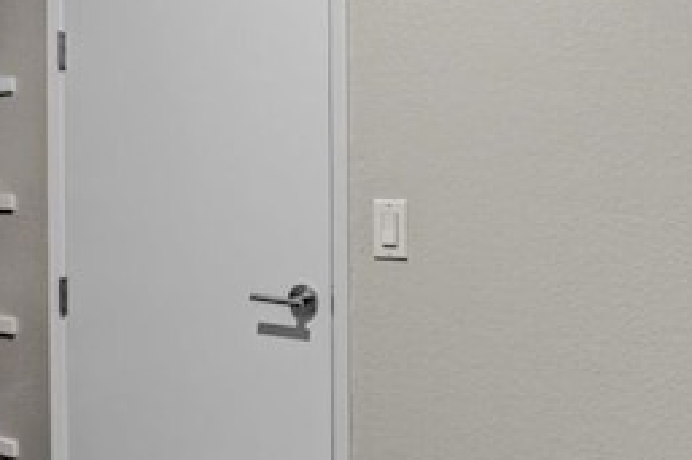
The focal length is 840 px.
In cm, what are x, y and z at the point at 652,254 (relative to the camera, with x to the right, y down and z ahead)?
(52, 4, 154)

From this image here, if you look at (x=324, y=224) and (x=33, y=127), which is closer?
(x=324, y=224)

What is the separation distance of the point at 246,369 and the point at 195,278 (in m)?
0.25

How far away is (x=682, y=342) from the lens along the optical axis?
1529mm

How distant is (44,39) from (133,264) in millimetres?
673

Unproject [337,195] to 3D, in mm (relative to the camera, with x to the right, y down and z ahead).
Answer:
(-25, -77, 1798)

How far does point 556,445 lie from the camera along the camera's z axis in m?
1.63

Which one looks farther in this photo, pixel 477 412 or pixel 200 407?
pixel 200 407

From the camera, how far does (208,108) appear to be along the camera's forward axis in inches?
76.4

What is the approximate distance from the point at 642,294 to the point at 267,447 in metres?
0.88

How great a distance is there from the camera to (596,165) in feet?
5.15

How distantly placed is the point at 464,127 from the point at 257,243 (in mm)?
549

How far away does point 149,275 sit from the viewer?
6.76 ft

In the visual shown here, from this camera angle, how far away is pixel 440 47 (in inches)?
66.0

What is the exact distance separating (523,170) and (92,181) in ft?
3.63

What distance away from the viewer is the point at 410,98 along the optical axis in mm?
1713

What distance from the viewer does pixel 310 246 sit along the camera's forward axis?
1852 mm

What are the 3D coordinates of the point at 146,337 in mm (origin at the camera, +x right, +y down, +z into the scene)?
(-505, 268, 2079)

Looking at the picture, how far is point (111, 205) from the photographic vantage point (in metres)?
2.10

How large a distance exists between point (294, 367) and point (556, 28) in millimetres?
894
